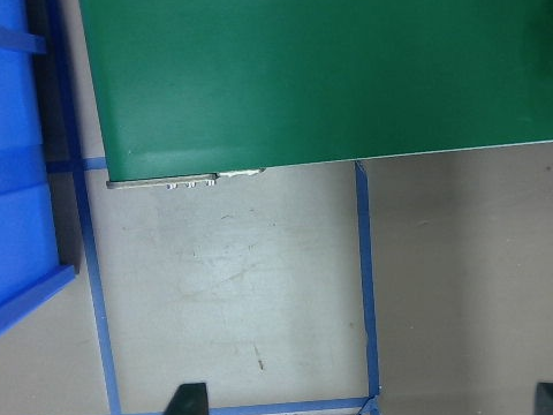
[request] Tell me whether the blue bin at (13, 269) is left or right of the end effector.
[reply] left
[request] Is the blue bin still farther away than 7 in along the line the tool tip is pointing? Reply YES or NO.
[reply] YES.
